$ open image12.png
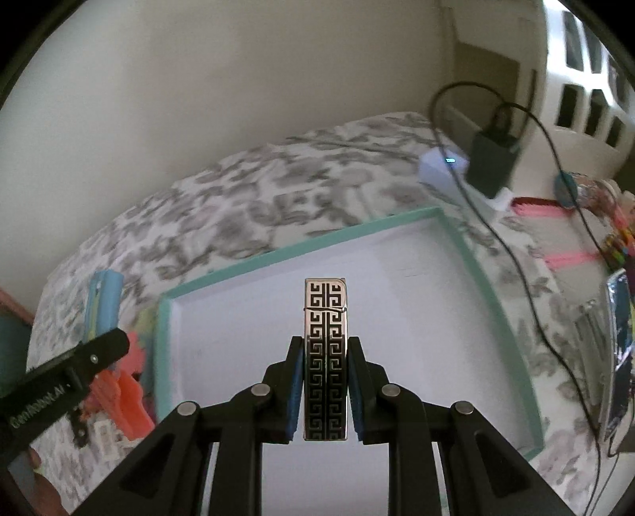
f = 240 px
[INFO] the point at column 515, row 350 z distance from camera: 13.2 cm
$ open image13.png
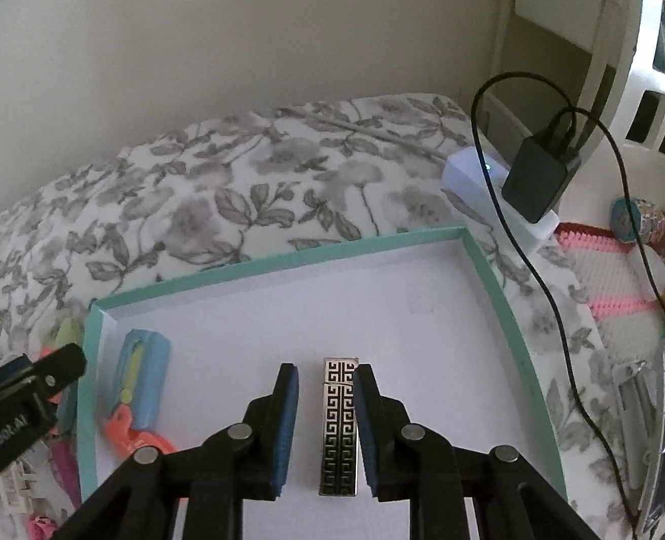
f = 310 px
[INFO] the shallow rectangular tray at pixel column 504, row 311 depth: 17.7 cm
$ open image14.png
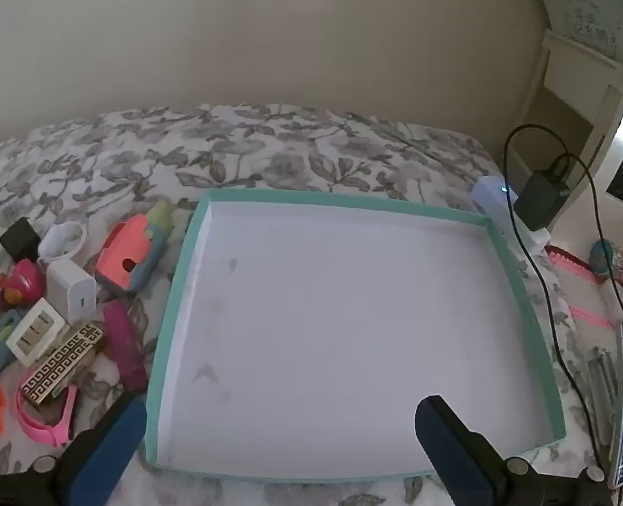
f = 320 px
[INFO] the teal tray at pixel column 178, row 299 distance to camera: 20.7 cm
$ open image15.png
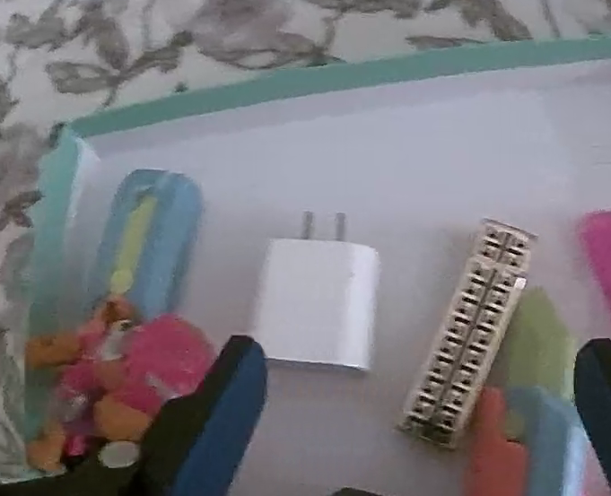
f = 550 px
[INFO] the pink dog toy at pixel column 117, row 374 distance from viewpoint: 15.4 cm
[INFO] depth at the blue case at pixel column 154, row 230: 21.4 cm
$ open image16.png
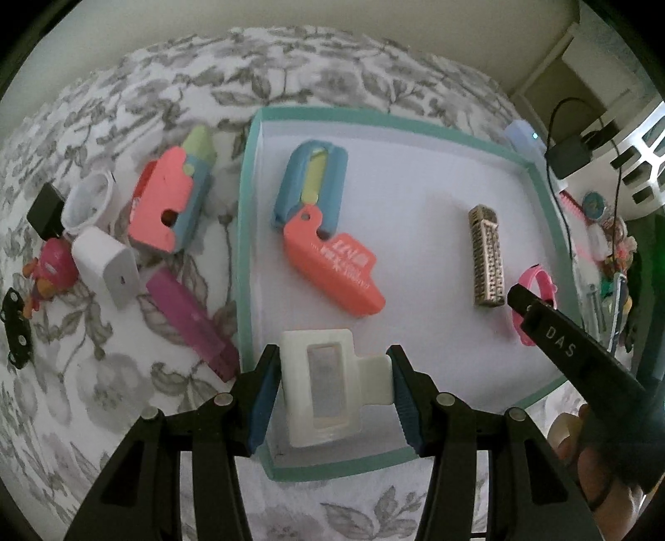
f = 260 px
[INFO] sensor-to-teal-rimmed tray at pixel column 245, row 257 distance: 12.3 cm
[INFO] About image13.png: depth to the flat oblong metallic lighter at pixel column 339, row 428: 15.0 cm
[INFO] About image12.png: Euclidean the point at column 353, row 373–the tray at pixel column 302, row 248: 13.8 cm
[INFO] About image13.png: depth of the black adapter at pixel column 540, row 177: 18.5 cm
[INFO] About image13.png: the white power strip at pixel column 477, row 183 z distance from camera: 24.2 cm
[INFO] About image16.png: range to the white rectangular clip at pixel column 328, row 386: 13.2 cm
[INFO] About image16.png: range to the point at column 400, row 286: 16.0 cm
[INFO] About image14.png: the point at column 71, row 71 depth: 43.0 cm
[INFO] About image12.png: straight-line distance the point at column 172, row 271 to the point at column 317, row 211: 19.6 cm
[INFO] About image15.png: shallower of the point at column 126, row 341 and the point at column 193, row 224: The point at column 126, row 341
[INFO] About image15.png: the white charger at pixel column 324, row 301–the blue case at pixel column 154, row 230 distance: 7.9 cm
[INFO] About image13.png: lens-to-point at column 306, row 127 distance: 33.9 cm
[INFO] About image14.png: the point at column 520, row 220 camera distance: 32.3 cm
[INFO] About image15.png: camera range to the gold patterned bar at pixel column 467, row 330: 17.3 cm
